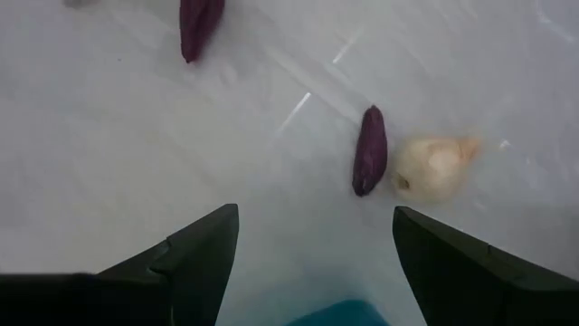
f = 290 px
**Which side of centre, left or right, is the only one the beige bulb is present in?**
right

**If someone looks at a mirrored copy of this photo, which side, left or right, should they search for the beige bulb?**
left

